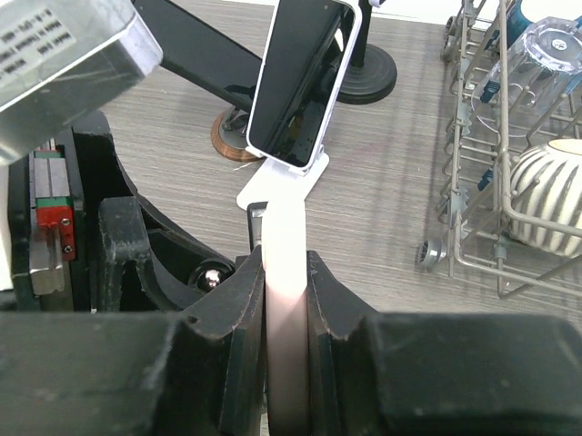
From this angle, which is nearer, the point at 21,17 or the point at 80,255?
the point at 21,17

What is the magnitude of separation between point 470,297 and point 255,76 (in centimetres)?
31.1

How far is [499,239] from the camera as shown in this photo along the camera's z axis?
1.039ft

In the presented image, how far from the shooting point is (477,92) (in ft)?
1.28

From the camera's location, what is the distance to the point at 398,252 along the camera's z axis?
1.201 feet

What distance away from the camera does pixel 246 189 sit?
39.9 cm

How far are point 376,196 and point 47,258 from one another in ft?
1.15

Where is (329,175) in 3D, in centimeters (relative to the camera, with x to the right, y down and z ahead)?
(4.3, -4.9, 41.4)

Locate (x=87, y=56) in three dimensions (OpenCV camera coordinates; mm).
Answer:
(-38, -30, 65)

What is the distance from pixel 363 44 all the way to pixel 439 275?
29.8 cm

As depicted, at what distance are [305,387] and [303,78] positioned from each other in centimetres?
27.4

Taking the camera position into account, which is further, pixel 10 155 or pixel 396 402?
pixel 10 155

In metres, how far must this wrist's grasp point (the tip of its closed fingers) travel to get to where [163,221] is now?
0.06

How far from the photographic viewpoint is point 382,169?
0.42 meters

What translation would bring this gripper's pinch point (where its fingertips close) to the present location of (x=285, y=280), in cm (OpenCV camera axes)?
(0.1, 0.0, -4.8)

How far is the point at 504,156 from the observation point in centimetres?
21.7

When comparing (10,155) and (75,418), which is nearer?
(75,418)

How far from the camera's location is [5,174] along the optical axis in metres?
0.09

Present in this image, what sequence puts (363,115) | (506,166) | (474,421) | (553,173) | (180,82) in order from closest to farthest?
(474,421) < (506,166) < (553,173) < (363,115) < (180,82)

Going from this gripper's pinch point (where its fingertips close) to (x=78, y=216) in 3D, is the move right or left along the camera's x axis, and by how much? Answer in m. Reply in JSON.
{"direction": "left", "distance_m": 0.056}

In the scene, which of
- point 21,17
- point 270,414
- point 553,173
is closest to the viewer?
point 21,17

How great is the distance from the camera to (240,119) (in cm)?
42.7

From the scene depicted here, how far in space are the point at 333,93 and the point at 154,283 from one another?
9.96 inches

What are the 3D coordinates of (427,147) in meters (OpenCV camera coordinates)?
(0.164, -0.085, 0.430)

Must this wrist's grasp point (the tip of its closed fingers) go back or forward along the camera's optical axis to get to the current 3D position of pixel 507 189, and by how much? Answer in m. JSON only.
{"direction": "forward", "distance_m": 0.055}

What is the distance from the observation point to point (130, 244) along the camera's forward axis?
0.09m

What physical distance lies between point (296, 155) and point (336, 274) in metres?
0.12
